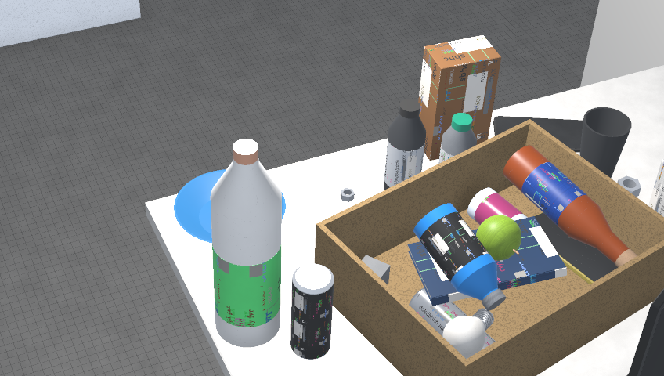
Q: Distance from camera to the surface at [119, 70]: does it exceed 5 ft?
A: Yes.
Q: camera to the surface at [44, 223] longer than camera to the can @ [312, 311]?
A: Yes.
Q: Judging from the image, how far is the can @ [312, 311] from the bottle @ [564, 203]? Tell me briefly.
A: 1.3 ft
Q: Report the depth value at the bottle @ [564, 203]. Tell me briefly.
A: 5.4 ft or so.
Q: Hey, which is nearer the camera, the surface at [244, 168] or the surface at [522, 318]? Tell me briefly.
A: Should be the surface at [244, 168].
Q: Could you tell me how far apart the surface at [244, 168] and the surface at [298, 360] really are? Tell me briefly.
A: Somewhere around 1.0 ft.
